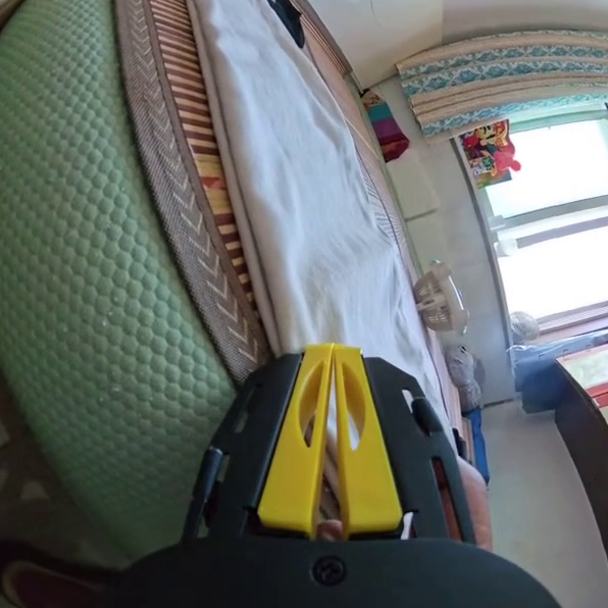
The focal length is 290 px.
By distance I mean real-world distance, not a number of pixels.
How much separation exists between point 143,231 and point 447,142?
7.912 ft

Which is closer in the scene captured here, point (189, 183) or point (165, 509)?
point (165, 509)

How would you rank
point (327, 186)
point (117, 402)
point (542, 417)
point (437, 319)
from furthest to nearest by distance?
point (542, 417) > point (437, 319) > point (327, 186) > point (117, 402)

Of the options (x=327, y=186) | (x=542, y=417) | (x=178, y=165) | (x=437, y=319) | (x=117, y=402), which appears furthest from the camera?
(x=542, y=417)

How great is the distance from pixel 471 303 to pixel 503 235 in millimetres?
659

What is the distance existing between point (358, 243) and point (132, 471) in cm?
33.4

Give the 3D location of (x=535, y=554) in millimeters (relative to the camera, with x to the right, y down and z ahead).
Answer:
(1292, 1369, 841)

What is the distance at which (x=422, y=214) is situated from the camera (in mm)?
2053

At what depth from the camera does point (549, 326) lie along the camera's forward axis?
2.08 metres

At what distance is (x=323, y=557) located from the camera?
4.0 centimetres

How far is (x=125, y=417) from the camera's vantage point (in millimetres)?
126

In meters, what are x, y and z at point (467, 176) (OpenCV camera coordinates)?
(1.221, -1.025, 1.894)

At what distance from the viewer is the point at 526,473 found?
4.513 feet

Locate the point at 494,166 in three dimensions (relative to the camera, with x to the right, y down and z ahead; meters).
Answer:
(1.486, -1.174, 1.882)

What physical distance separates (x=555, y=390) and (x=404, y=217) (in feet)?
5.83

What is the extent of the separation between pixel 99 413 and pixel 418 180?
2.35 metres

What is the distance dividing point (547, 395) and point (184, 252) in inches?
99.52

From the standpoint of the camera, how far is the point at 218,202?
0.622 ft

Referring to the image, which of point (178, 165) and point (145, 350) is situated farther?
point (178, 165)

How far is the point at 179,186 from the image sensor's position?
6.39 inches

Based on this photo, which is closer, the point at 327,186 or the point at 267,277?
the point at 267,277

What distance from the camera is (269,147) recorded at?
243 mm

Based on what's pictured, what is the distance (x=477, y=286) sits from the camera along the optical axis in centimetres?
204.8
